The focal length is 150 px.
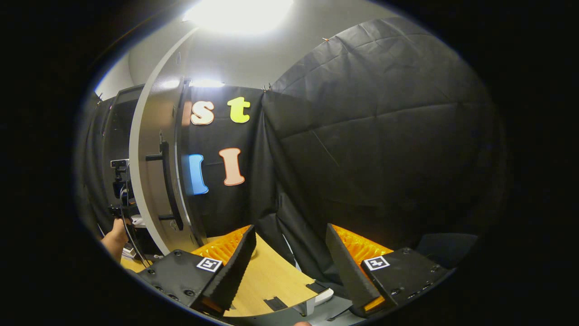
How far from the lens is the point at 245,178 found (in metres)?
1.041

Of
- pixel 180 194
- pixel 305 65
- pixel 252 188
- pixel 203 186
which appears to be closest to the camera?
pixel 180 194

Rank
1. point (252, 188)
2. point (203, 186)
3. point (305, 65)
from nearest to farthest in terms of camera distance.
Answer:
point (305, 65) < point (203, 186) < point (252, 188)

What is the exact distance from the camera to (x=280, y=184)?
1082 mm

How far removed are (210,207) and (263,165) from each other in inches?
20.92

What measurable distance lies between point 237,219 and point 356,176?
3.019ft

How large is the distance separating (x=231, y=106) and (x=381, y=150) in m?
1.050

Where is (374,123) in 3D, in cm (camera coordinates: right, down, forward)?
(26.4, -15.1, 38.0)

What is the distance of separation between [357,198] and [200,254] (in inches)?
20.36

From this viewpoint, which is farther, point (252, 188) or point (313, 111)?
point (252, 188)

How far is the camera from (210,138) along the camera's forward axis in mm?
873

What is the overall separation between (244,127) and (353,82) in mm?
856

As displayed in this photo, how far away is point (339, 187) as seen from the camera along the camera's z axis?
55.7 cm

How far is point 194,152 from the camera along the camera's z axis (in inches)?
31.60

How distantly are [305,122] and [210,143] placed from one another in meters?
0.656

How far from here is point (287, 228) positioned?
3.282 feet

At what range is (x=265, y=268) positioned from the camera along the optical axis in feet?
1.571

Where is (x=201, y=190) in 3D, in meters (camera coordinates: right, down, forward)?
(-0.568, 0.179, 0.789)

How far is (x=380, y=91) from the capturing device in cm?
33.0

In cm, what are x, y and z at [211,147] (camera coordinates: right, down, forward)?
(-53.9, -14.5, 88.3)

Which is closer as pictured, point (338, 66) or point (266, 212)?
point (338, 66)

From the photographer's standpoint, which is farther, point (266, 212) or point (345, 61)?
point (266, 212)

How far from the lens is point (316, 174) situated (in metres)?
0.673
